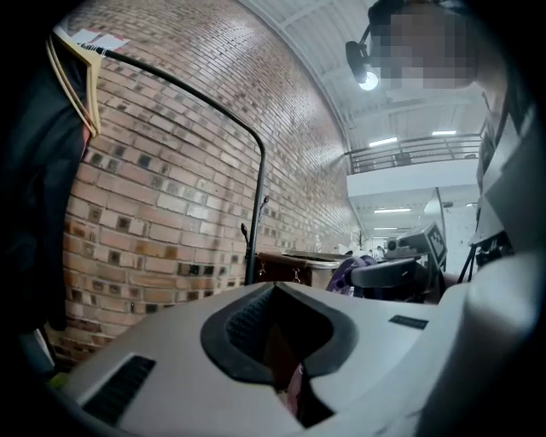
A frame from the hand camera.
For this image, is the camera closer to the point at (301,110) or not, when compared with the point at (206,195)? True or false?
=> false
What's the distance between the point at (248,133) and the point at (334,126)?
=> Approximately 3466 millimeters.
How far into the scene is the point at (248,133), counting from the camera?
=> The camera is 729 millimeters from the point at (248,133).
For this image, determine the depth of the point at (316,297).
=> Looks like 79 millimeters.
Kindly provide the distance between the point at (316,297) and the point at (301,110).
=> Estimated: 1976 millimeters.
